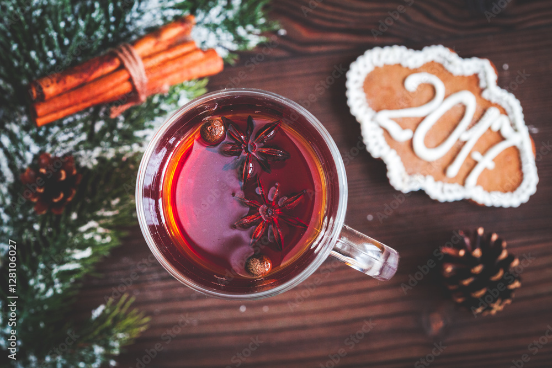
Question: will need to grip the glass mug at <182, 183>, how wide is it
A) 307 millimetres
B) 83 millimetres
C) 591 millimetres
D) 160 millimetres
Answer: B

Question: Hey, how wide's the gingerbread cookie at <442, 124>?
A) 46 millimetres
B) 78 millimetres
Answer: B

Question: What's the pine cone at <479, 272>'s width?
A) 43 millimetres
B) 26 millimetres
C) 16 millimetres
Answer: A

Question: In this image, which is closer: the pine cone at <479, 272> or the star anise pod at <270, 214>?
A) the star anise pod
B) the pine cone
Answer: A

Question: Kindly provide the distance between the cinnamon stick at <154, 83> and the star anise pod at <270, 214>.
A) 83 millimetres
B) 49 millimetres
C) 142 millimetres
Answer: A

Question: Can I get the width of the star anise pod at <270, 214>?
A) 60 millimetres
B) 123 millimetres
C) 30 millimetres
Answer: C

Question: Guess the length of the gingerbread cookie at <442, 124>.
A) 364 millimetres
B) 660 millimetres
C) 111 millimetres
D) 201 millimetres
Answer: C

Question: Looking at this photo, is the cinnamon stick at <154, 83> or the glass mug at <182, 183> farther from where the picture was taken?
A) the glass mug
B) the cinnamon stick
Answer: B

